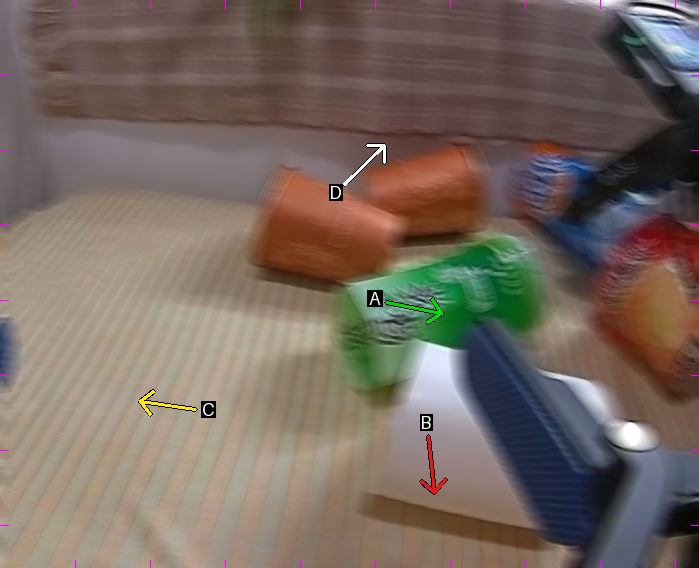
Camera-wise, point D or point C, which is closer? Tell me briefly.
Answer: Going with point C.
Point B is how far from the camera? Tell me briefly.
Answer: Around 0.216 meters.
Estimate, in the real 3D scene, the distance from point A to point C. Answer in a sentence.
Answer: I get 0.164 meters.
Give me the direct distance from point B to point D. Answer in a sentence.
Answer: I get 0.302 meters.
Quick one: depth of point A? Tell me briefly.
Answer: Approximately 0.280 meters.
